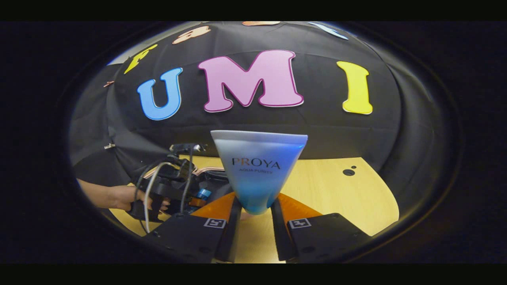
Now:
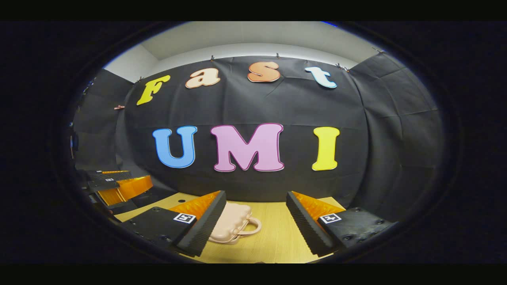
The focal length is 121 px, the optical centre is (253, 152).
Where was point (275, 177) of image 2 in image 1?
[292, 118]
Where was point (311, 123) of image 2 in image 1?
[332, 56]
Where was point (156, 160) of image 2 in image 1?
[143, 117]
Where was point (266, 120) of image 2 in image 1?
[270, 48]
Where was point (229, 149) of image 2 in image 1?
[222, 80]
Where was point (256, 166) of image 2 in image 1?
[262, 99]
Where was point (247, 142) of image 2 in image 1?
[246, 69]
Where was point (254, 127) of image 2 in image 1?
[254, 54]
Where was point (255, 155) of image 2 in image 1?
[259, 85]
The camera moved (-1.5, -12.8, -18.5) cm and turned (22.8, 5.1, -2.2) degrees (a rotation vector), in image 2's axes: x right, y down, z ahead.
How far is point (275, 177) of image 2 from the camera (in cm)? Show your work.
Same point in image 1: (292, 118)
Lens distortion: too large to triangulate
Estimated depth ≈ 62.8 cm
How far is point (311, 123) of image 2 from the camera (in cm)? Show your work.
Same point in image 1: (332, 56)
Lens distortion: too large to triangulate
Estimated depth ≈ 56.7 cm
